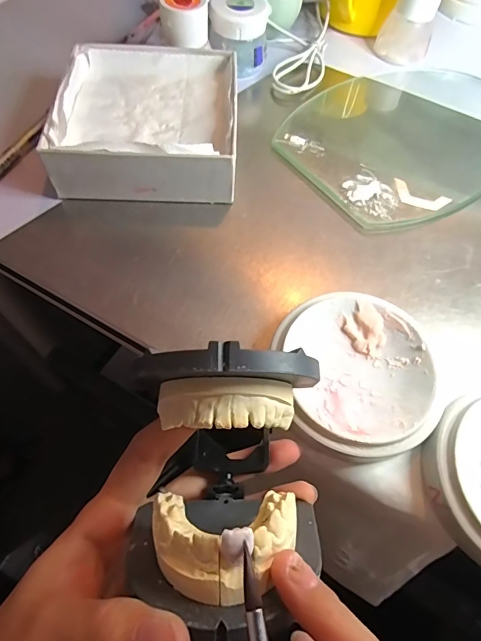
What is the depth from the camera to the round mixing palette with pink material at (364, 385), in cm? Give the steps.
Opposite edges: (271, 348), (430, 349)
Physical size parallel to the image plane ≈ 8.7 cm
Size in pixels = √((430 − 271)² + (349 − 348)²) = 159 px
Focal length ≈ 400 px
Distance from the camera = focal length × physical size ÷ size in pixels = 400 × 8.7 ÷ 159 = 21.9 cm
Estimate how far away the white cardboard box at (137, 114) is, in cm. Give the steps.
Opposite edges: (43, 129), (237, 128)
Physical size parallel to the image plane ≈ 14.4 cm
Size in pixels = √((237 − 43)² + (129 − 128)²) = 194 px
Distance from the camera = focal length × physical size ÷ size in pixels = 400 × 14.4 ÷ 194 = 29.7 cm
